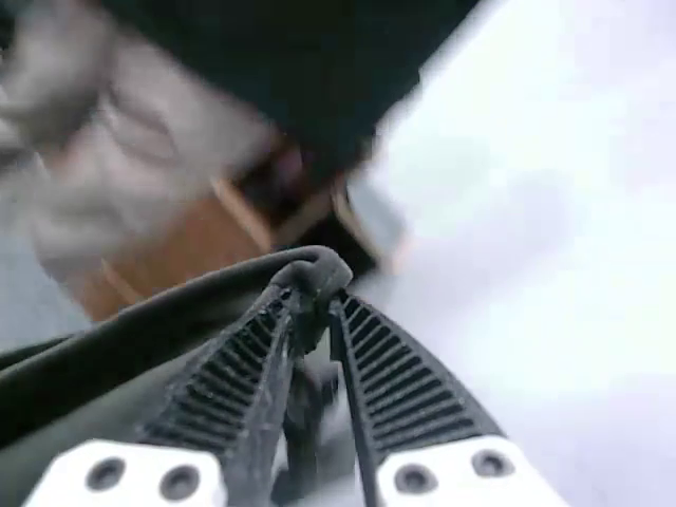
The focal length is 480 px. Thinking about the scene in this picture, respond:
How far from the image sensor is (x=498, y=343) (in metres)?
0.660

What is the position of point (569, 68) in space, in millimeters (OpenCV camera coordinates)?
(448, -337, 906)

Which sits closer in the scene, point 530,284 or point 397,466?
point 397,466

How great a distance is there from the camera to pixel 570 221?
28.04 inches

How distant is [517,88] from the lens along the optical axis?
0.959m

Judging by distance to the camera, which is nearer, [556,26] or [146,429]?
[146,429]

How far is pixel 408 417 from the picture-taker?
0.089 meters

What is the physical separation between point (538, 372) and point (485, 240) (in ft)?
0.863

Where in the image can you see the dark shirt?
(138, 338)

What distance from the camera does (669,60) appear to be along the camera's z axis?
791mm

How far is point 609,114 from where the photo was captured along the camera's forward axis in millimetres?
790

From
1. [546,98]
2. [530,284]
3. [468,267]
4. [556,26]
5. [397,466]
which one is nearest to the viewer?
[397,466]

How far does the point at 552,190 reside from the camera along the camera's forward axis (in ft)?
2.523

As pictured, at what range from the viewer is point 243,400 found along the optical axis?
3.65 inches

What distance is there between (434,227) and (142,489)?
85.2 centimetres

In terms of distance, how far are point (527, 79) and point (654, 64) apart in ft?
0.715

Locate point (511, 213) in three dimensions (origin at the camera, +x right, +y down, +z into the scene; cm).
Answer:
(29.7, -5.5, 79.4)

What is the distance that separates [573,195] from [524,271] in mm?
147
